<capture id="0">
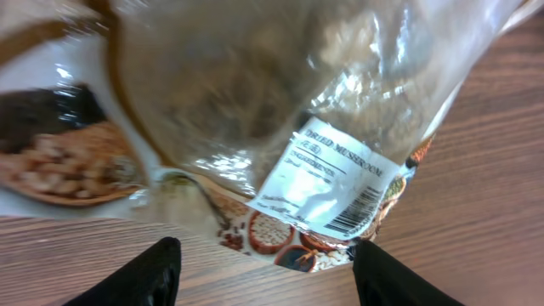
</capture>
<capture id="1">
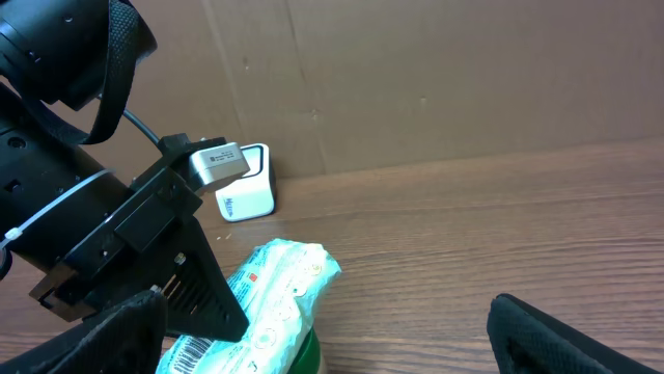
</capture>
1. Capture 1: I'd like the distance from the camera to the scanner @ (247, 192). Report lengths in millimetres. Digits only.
530
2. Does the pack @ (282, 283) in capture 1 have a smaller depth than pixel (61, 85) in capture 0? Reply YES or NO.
NO
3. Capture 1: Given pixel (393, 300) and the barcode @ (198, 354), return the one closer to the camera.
barcode @ (198, 354)
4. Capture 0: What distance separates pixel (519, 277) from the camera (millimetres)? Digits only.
236
